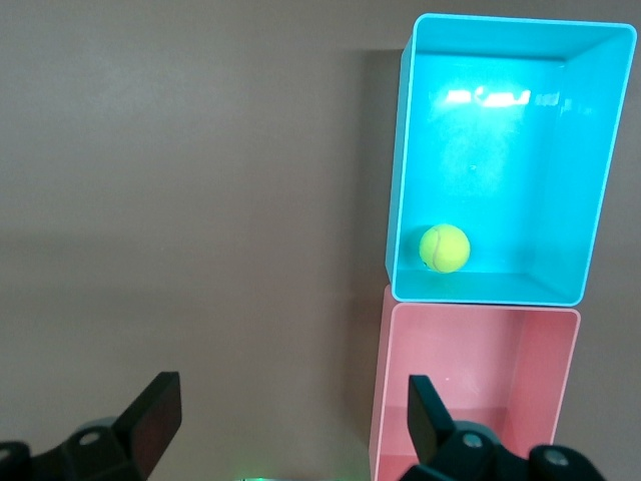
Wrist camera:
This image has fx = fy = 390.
Question: Would turning the camera left reduce the error in centring the blue bin at (511,102)?
Answer: no

Question: If you cut the photo in half but wanted to keep the part of the blue bin at (511,102), which half would you throw away, left or right?
Answer: left

